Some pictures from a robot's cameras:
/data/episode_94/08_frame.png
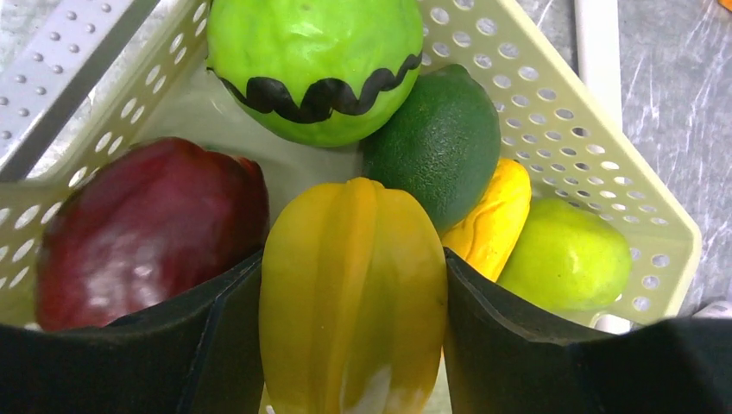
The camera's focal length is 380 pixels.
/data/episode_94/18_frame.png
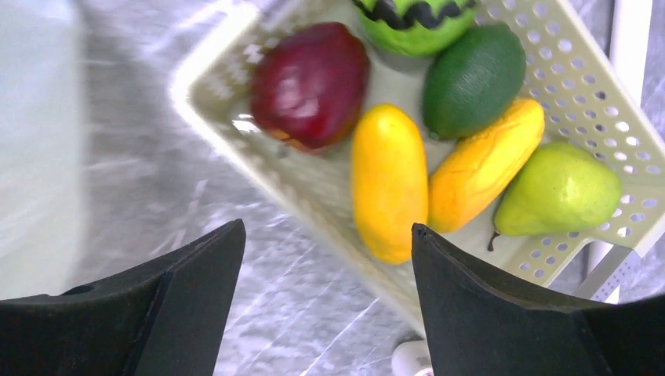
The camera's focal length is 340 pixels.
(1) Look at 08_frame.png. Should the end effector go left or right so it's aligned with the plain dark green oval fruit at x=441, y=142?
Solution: right
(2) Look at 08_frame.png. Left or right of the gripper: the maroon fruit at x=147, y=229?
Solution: left
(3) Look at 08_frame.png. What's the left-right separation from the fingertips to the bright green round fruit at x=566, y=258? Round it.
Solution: right by 12 cm
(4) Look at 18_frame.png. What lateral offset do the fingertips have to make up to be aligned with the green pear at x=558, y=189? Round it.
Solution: right by 17 cm
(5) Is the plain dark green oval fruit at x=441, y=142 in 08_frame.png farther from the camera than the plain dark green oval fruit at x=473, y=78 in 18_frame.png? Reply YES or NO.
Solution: NO
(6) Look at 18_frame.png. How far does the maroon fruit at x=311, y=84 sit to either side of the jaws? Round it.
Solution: left by 1 cm
